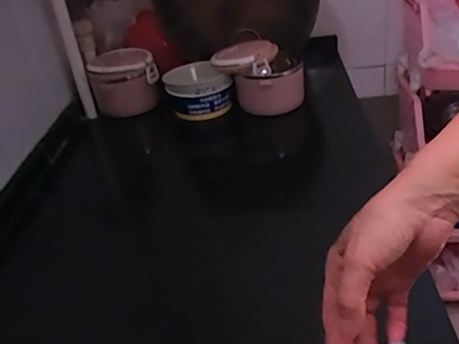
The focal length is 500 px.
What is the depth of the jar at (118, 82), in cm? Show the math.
Opposite edges: (87, 75), (159, 75)
True size ≈ 16.1 cm
Apparent size = 159 - 87 = 72 px
Distance = focal length × true size / apparent size = 500 × 16.1 / 72 = 111.8 cm
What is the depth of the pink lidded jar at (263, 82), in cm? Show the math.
Opposite edges: (211, 65), (303, 65)
True size ≈ 19.3 cm
Apparent size = 303 - 211 = 92 px
Distance = focal length × true size / apparent size = 500 × 19.3 / 92 = 104.9 cm
